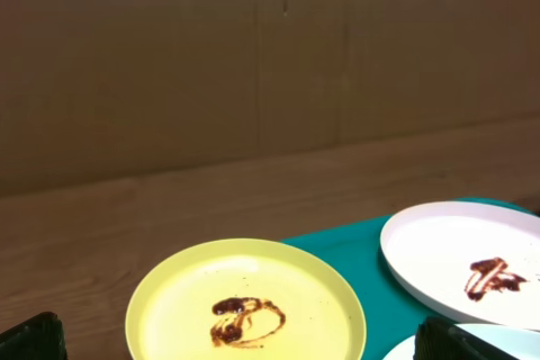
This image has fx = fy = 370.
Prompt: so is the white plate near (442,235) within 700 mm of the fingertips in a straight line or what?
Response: yep

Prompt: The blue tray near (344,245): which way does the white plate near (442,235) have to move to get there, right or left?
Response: left

